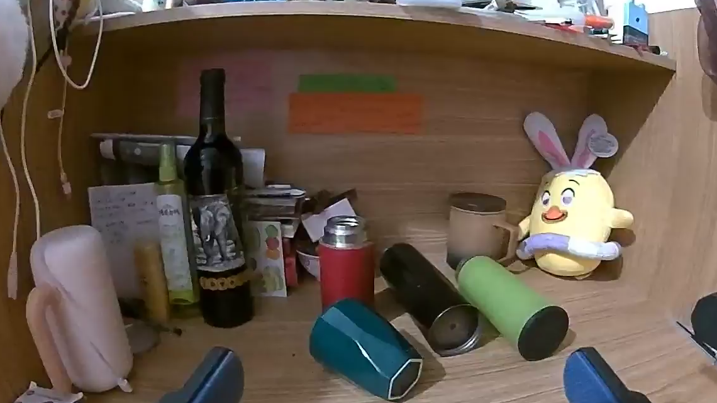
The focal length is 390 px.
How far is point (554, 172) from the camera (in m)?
0.60
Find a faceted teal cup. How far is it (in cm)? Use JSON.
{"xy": [365, 349], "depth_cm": 31.7}
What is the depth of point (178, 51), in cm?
43.4
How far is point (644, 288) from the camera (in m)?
0.53
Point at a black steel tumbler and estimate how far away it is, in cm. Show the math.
Location: (427, 298)
Opposite edges: (408, 314), (452, 283)
Apparent size = sqrt((452 - 408)^2 + (314 - 283)^2) = 54 px
Actual size: about 5.9 cm
Depth = focal length * actual size / apparent size = 390 * 5.9 / 54 = 42.6 cm
